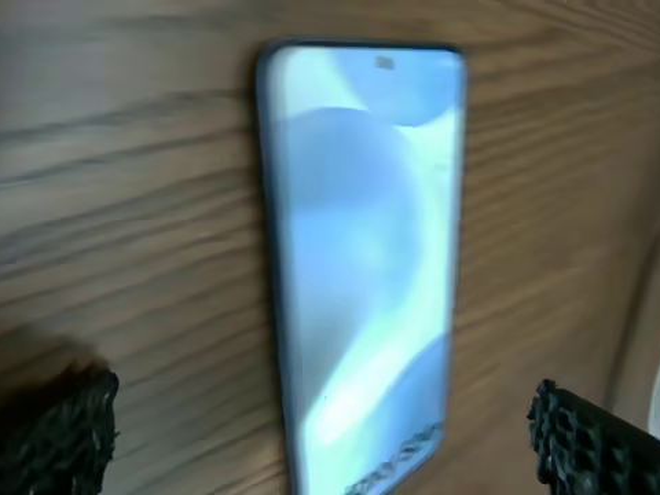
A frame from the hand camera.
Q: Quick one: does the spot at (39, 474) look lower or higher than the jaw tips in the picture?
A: Lower.
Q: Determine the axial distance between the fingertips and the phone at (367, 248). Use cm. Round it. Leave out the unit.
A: 5
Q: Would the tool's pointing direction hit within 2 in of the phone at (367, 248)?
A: Yes.
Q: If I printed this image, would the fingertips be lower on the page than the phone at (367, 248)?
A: Yes.
